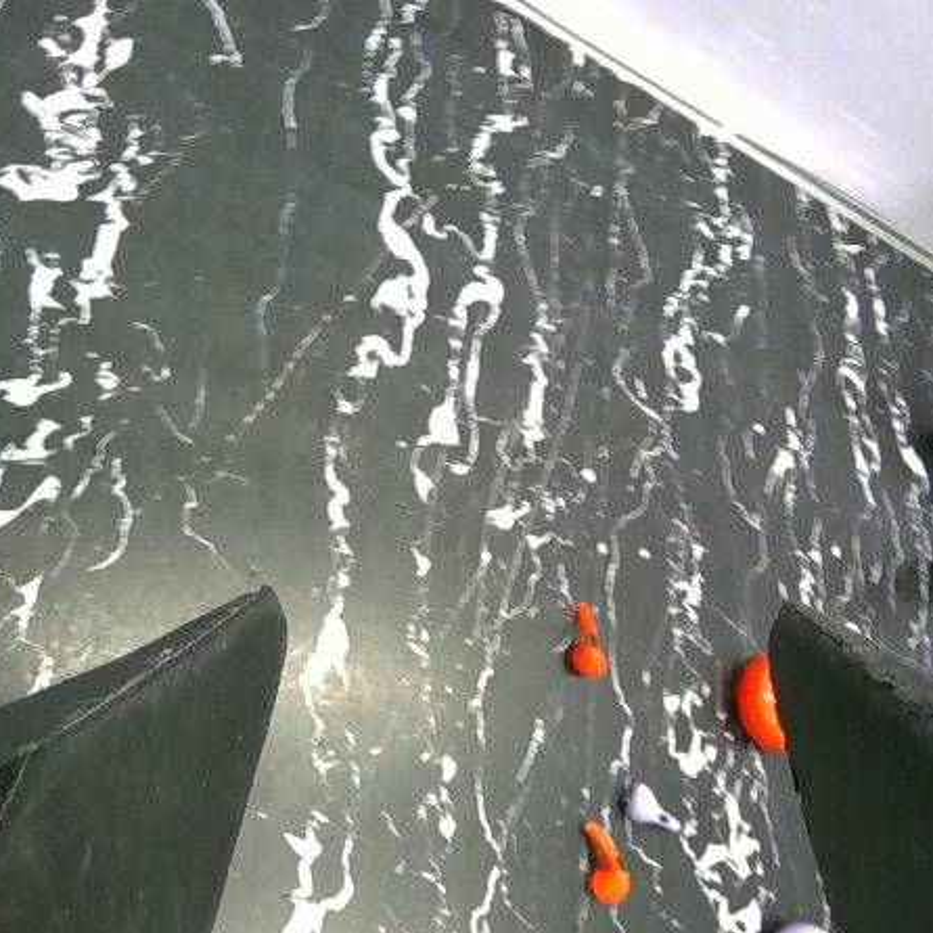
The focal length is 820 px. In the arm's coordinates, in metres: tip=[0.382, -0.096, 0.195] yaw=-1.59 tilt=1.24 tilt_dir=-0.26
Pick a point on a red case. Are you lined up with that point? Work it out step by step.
Red case: at (758, 703)
Spot straight below the gripper: (239, 680)
Offset right in the picture ≈ 0.248 m
Offset up in the picture ≈ 0.001 m
Picture right, in the arm's axes = (cos(yaw), sin(yaw)) = (cos(-1.59), sin(-1.59)) = (-0.019, -1.000)
Picture up, in the arm's axes = (-sin(yaw), cos(yaw)) = (1.000, -0.019)
Move = offset right × picture right + offset up × picture up = 0.248 × (-0.019, -1.000) + 0.001 × (1.000, -0.019) = (-0.004, -0.248) m
Goal = tip + move = (0.382, -0.096) + (-0.004, -0.248) = (0.378, -0.344) m
Length of the move = √((-0.004)² + (-0.248)²) = 0.248 m
Lined up (within 0.02 m)? 0.248 ≥ 0.02, so no
